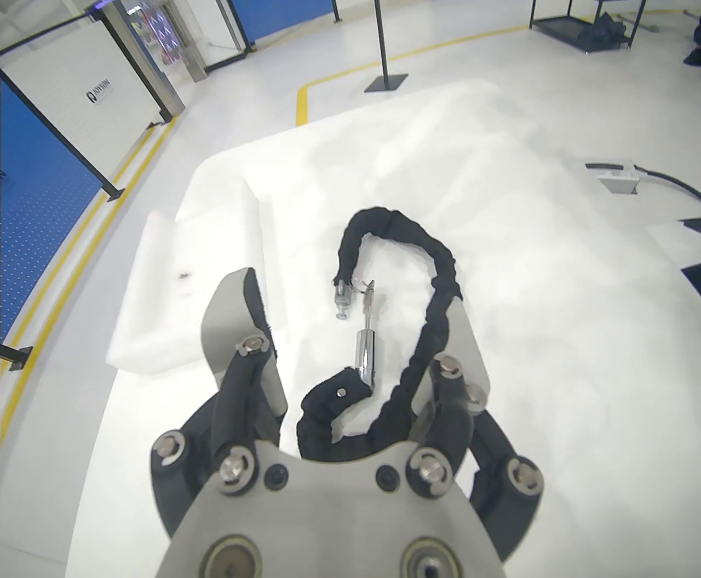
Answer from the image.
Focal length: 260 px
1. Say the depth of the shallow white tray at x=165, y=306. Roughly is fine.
approximately 320 millimetres
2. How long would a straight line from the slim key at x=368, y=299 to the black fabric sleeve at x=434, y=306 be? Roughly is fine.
approximately 62 millimetres
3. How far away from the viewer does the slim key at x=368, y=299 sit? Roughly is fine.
approximately 263 millimetres
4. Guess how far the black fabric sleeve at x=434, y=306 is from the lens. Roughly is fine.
approximately 233 millimetres
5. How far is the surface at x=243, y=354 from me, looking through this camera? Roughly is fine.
approximately 89 millimetres
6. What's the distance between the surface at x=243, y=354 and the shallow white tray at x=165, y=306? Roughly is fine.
approximately 293 millimetres
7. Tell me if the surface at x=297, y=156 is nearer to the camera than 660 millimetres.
yep
